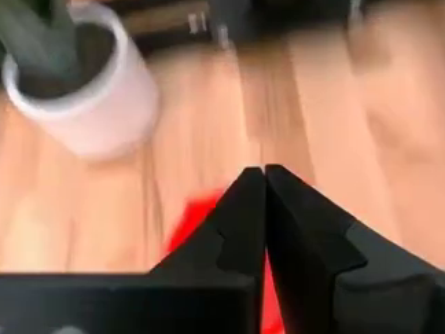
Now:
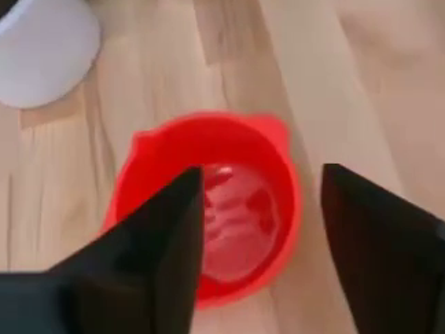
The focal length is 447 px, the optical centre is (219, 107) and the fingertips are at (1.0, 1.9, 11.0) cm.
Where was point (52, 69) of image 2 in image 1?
[119, 130]
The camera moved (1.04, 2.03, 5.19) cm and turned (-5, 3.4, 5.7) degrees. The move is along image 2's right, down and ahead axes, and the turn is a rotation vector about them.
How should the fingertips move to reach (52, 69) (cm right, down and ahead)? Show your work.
Same point in image 1: (119, 130)
Lens distortion: small
Without the rotation = (119, 130) rotated by (5, -3.4, -5.7) degrees = (92, 102)
Shift in x = 92 - 52 = 40 px
Pixels from centre = 92 - 219 = -127 px
Depth = (focal length * move right - pixels from centre * move ahead) / shift = (447 * 1.04 - (-127) * 5.19) / 40 = (464.88 - (-659.13)) / 40 = 1124.01 / 40 = 28.1 cm
Right of the camera = (x - centre x) * depth / focal length = (52 - 219) * 28.1 / 447 = -10.5 cm
Down from the camera = (y - centre y) * depth / focal length = (69 - 107) * 28.1 / 447 = -2.4 cm
Offset = (right, down, depth) - fingertips = (-10.5, -2.4, 28.1) - (1.0, 1.9, 11.0) = (-11.5, -4.3, 17.1) cm
Between the fingers? no
